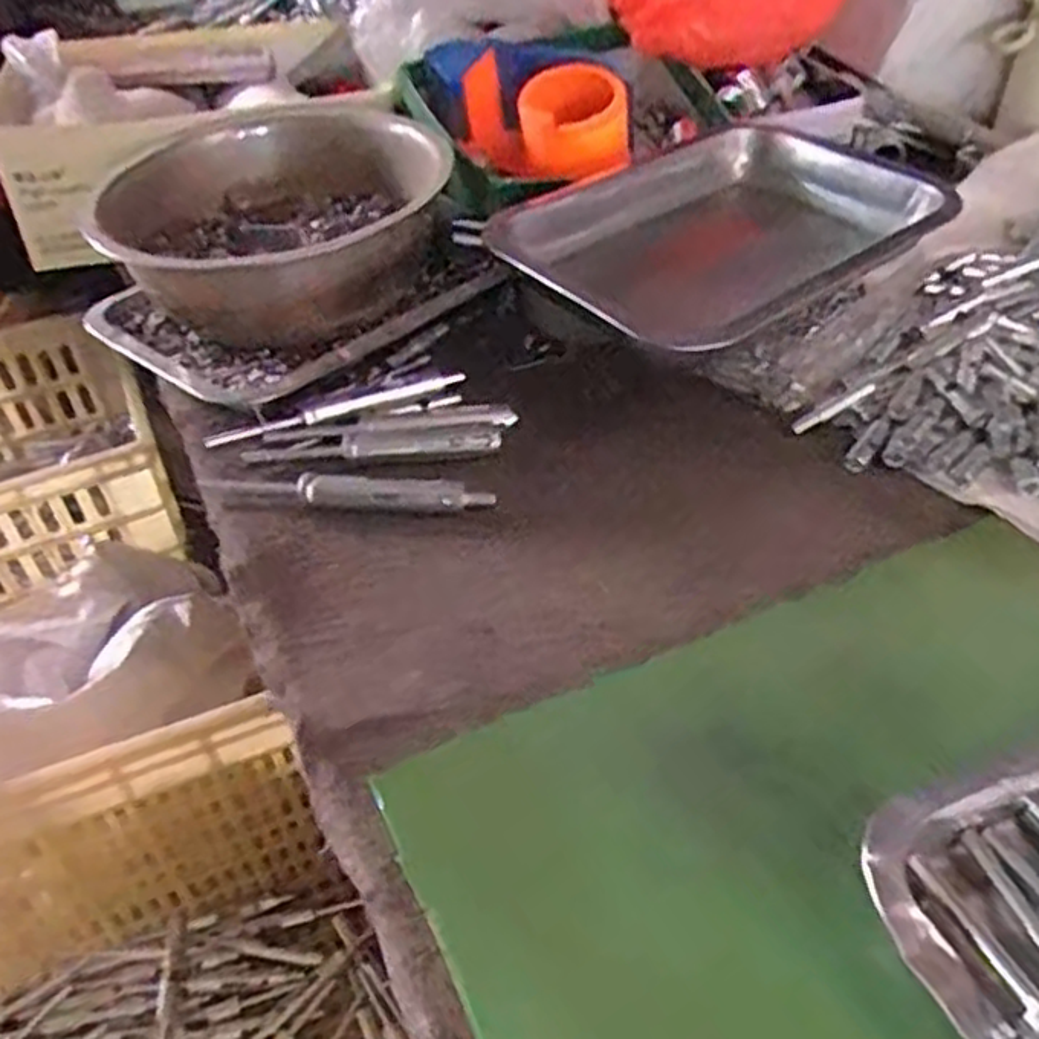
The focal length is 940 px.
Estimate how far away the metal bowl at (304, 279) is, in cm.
63.3
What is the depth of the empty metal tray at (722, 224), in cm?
57.9
